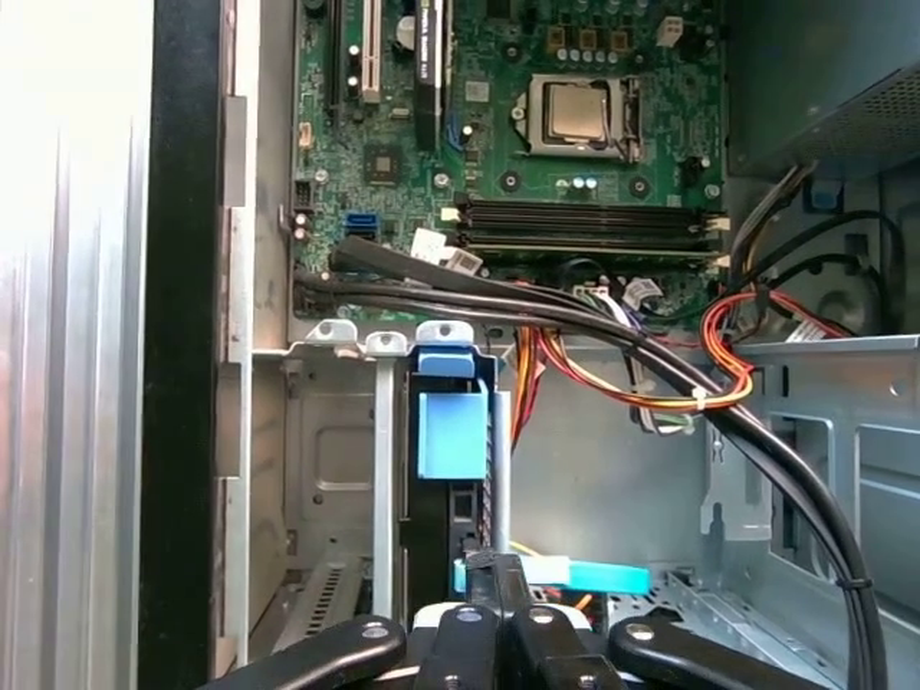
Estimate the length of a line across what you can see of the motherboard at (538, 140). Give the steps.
Actual span: about 24.4 cm
Endpoints: (296, 131), (721, 148)
Span in pixels = sqrt((721 - 296)^2 + (148 - 131)^2) = 425 px
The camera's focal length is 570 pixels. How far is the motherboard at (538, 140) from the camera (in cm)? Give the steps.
Depth = focal length * actual span / span in pixels = 570 * 24.4 / 425 = 32.7 cm
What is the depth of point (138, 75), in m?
0.325
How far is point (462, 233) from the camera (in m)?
0.305
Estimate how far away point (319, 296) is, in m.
0.287
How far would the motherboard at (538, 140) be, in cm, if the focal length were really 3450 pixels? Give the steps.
Depth = focal length * actual span / span in pixels = 3450 * 24.4 / 425 = 198.1 cm
